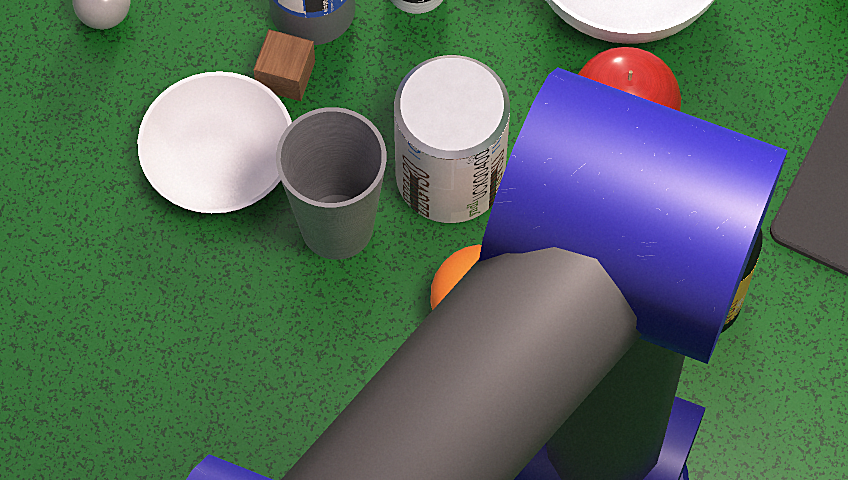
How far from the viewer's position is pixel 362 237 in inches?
60.66

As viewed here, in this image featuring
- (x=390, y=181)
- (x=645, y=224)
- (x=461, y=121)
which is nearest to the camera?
(x=645, y=224)

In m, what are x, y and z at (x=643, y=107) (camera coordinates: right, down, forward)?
(0.087, -0.052, 0.927)

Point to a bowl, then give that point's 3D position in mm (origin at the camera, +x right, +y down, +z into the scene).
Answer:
(213, 142), at (-143, -66, 1594)

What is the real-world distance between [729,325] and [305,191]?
29.4 cm

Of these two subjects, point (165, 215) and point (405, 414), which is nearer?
point (405, 414)

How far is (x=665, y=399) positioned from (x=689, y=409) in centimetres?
22.3

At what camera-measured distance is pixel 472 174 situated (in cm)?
150.4

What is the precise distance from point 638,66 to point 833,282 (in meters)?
0.194

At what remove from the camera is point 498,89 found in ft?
4.895

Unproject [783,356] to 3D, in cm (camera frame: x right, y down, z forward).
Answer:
(23.6, 7.7, 153.8)

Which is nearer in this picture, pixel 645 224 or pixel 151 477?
pixel 645 224

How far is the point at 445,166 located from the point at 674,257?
598 mm

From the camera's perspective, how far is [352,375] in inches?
60.35

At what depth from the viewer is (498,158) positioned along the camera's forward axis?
151.3 cm

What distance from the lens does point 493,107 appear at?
4.878 ft

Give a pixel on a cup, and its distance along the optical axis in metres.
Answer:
(333,173), 1.554 metres

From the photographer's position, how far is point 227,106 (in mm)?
1603

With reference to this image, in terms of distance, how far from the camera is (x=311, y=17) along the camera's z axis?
159.1cm
